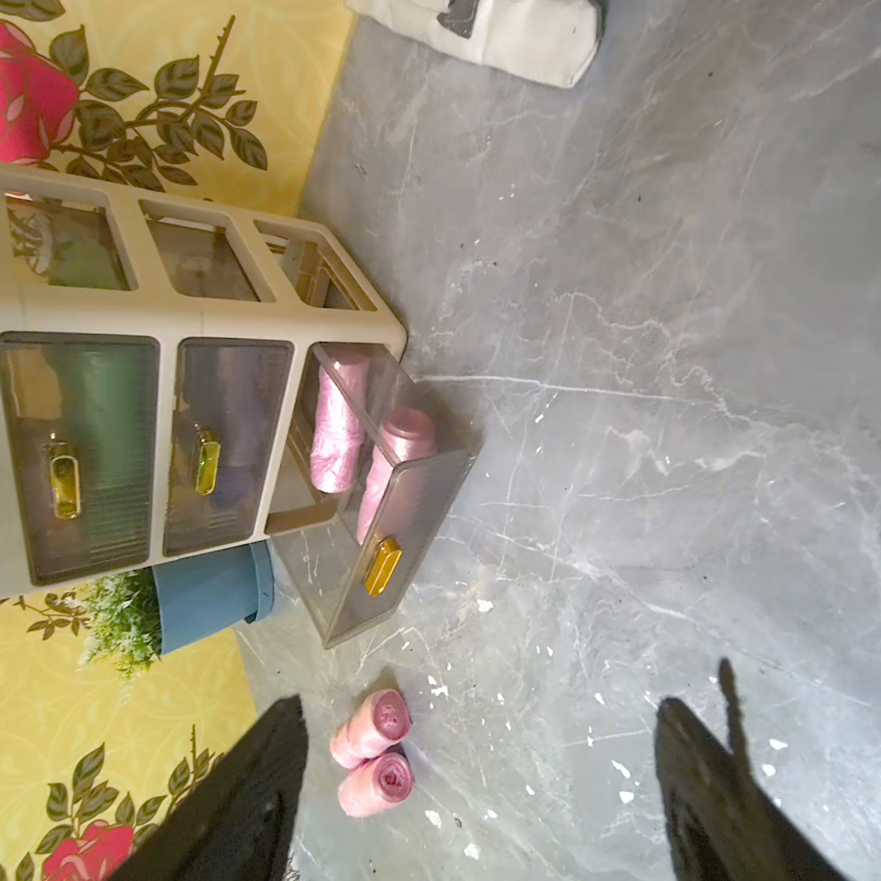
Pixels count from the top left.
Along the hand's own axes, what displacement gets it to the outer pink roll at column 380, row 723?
left by 7.2cm, down by 29.2cm, forward by 20.9cm
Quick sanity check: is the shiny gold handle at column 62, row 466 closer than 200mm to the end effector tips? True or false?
false
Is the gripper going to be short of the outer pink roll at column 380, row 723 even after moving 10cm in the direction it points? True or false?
true
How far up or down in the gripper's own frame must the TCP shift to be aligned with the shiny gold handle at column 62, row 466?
down by 4.9cm
